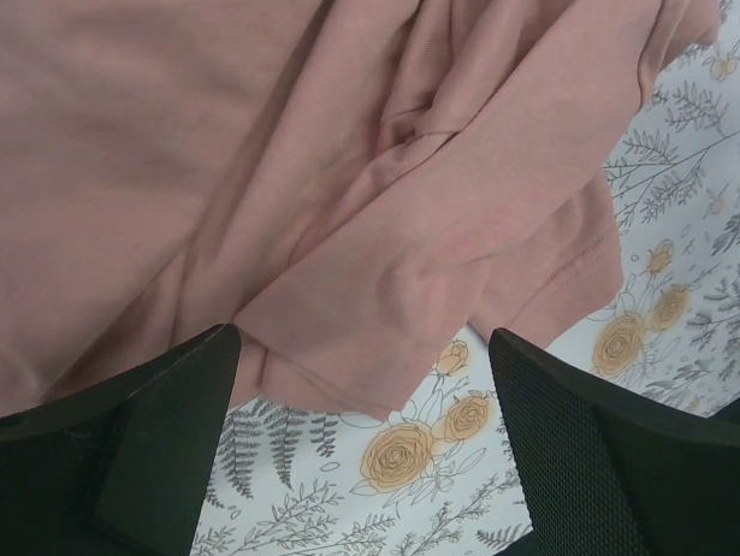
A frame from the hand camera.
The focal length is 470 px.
How far back from the lens is the surface at [625, 48]?
Options: 8.2 centimeters | 11.8 centimeters | 5.7 centimeters | 17.1 centimeters
17.1 centimeters
Could you estimate how far the surface at [693, 256] is from the camera?
Options: 13.0 centimeters | 128.1 centimeters | 59.8 centimeters | 27.9 centimeters
27.9 centimeters
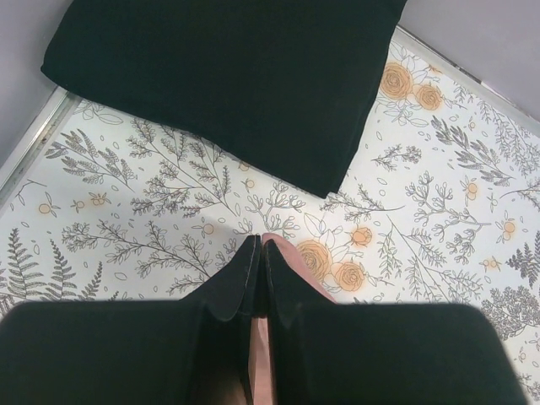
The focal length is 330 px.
How far back from the lens is the surface at [472, 271]?
Options: 33.0 centimeters | 22.9 centimeters
33.0 centimeters
Could you estimate how far the surface at [229, 256] is from the camera?
Options: 29.1 centimeters | 56.0 centimeters
29.1 centimeters
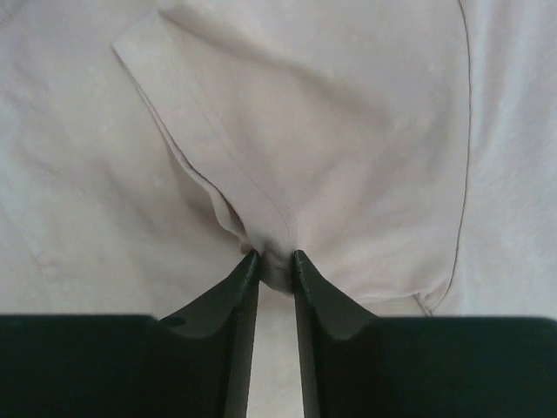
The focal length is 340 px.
How far back from the lens is the surface at [237, 333]?
Options: 16.8 centimeters | 3.6 centimeters | 7.8 centimeters
7.8 centimeters
Could you estimate how far the surface at [540, 84] is from the camera?
Options: 19.2 centimeters | 9.3 centimeters
19.2 centimeters
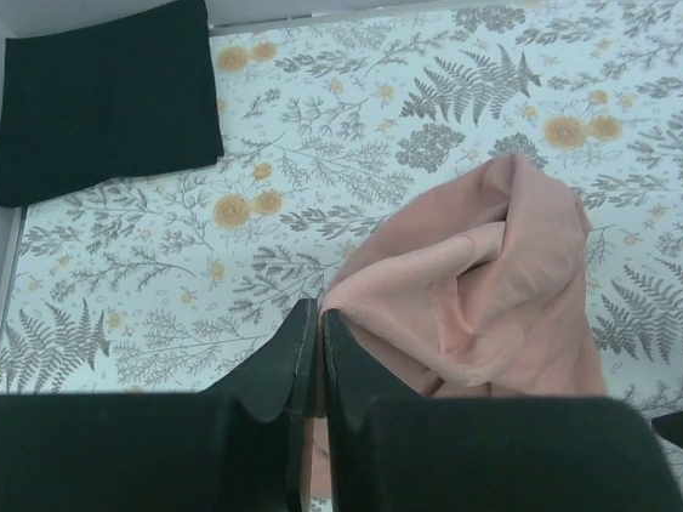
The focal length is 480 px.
How far back from the lens is the surface at [303, 52]?
Options: 26.7 centimeters | 38.8 centimeters | 56.5 centimeters
56.5 centimeters
Could you estimate how far the surface at [655, 367] is from the camera?
Options: 29.5 centimeters | 86.4 centimeters | 42.2 centimeters | 60.4 centimeters
42.2 centimeters
